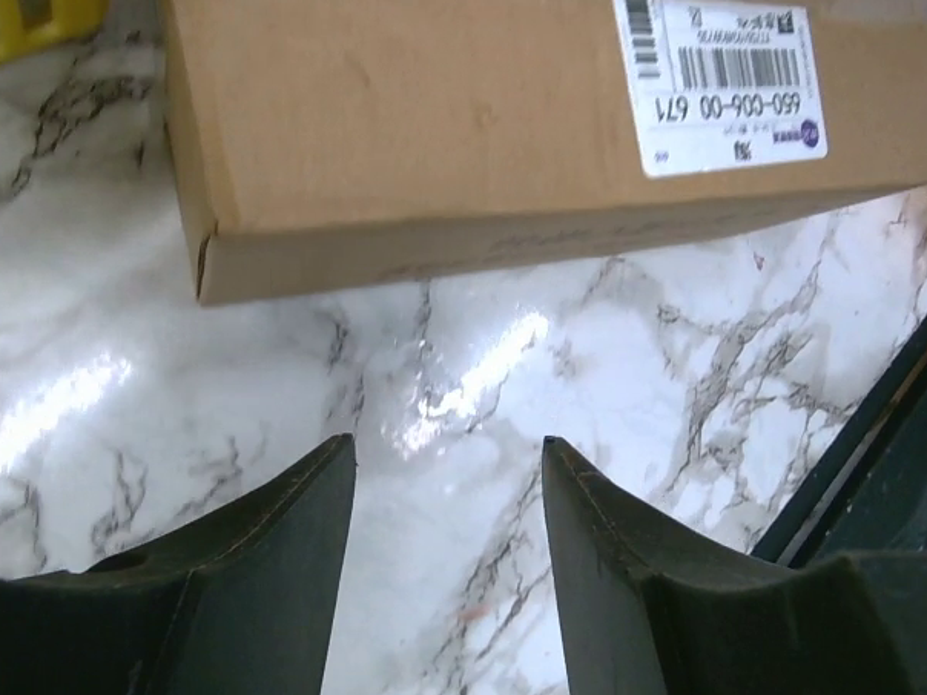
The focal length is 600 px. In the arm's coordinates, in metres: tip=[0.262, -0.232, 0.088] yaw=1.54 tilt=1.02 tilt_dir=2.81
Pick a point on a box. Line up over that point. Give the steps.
Box: at (364, 141)
Going straight down, the gripper lands at: (368, 443)
Gap right in the picture: about -0.029 m
Gap up in the picture: about 0.062 m
Picture right, in the arm's axes = (cos(yaw), sin(yaw)) = (cos(1.54), sin(1.54)) = (0.031, 1.000)
Picture up, in the arm's axes = (-sin(yaw), cos(yaw)) = (-1.000, 0.031)
Move = gap right * picture right + gap up * picture up = -0.029 * (0.031, 1.000) + 0.062 * (-1.000, 0.031) = (-0.063, -0.027) m
Target = tip + move = (0.262, -0.232) + (-0.063, -0.027) = (0.199, -0.259) m
Length of the move = sqrt((-0.063)^2 + (-0.027)^2) = 0.069 m
Lined up to begin with (within 0.02 m)? 0.069 >= 0.02, so no
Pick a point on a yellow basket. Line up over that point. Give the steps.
Yellow basket: at (9, 45)
Going straight down, the gripper lands at: (368, 443)
Gap right in the picture: about -0.107 m
Gap up in the picture: about 0.113 m
Picture right, in the arm's axes = (cos(yaw), sin(yaw)) = (cos(1.54), sin(1.54)) = (0.031, 1.000)
Picture up, in the arm's axes = (-sin(yaw), cos(yaw)) = (-1.000, 0.031)
Move = gap right * picture right + gap up * picture up = -0.107 * (0.031, 1.000) + 0.113 * (-1.000, 0.031) = (-0.116, -0.103) m
Target = tip + move = (0.262, -0.232) + (-0.116, -0.103) = (0.146, -0.335) m
Length of the move = sqrt((-0.116)^2 + (-0.103)^2) = 0.155 m
Lined up to begin with (within 0.02 m)? 0.155 >= 0.02, so no
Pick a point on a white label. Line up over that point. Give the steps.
White label: at (722, 72)
Going straight down, the gripper lands at: (368, 443)
Gap right in the picture: about 0.069 m
Gap up in the picture: about 0.101 m
Picture right, in the arm's axes = (cos(yaw), sin(yaw)) = (cos(1.54), sin(1.54)) = (0.031, 1.000)
Picture up, in the arm's axes = (-sin(yaw), cos(yaw)) = (-1.000, 0.031)
Move = gap right * picture right + gap up * picture up = 0.069 * (0.031, 1.000) + 0.101 * (-1.000, 0.031) = (-0.099, 0.072) m
Target = tip + move = (0.262, -0.232) + (-0.099, 0.072) = (0.163, -0.160) m
Length of the move = sqrt((-0.099)^2 + 0.072^2) = 0.122 m
Lined up to begin with (within 0.02 m)? 0.122 >= 0.02, so no
